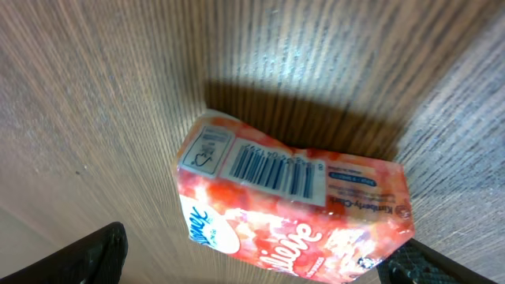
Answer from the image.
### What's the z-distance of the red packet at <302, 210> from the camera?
7.1 cm from the camera.

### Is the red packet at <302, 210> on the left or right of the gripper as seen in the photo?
right

